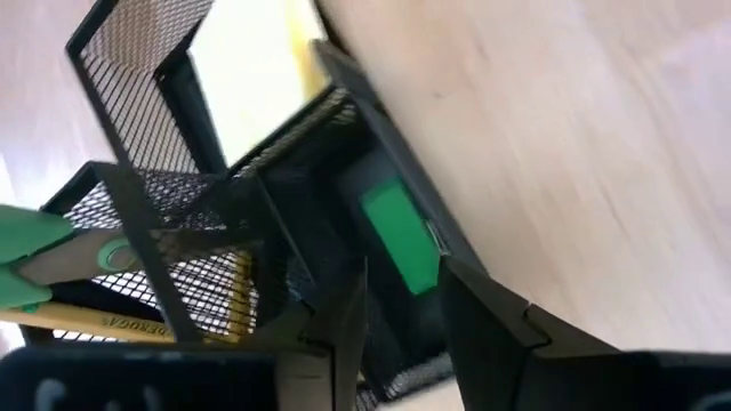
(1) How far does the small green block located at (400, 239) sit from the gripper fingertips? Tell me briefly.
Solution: Approximately 1.8 inches.
